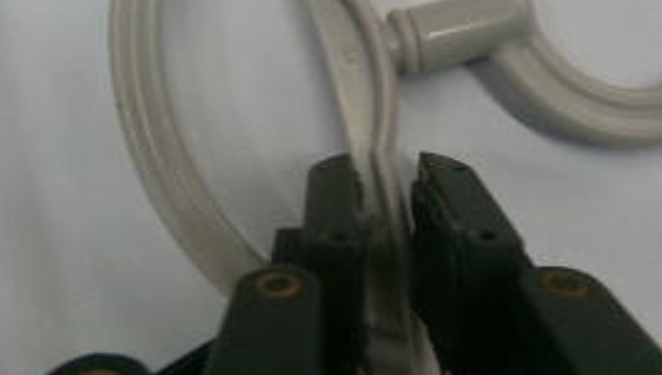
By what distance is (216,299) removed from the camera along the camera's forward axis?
0.098 metres

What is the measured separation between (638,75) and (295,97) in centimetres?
7.3

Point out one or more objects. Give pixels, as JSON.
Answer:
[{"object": "grey hanger", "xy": [361, 60]}]

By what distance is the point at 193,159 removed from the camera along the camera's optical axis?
98 mm

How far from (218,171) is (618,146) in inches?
3.20

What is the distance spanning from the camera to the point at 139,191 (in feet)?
0.321

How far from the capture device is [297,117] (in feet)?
0.320

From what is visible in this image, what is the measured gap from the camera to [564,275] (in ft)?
0.226

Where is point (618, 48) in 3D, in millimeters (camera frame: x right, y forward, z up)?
(61, 111, 30)

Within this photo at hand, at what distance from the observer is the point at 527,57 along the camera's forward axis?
91 mm

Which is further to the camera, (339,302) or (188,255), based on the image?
(188,255)

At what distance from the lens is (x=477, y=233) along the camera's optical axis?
0.072 metres

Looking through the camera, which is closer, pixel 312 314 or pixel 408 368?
pixel 312 314

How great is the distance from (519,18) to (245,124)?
0.051m

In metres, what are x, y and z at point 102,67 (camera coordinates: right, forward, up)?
(-0.047, 0.111, 0.025)

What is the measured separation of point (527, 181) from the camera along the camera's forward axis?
4.36 inches

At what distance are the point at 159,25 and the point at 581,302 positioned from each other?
0.079 meters
